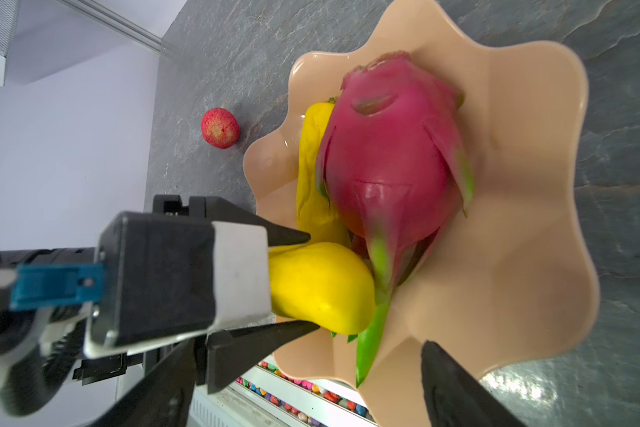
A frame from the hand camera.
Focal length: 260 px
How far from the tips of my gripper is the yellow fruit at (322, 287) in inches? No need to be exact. 2
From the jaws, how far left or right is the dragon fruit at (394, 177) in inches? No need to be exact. right by 2
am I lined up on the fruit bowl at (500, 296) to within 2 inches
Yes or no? No.
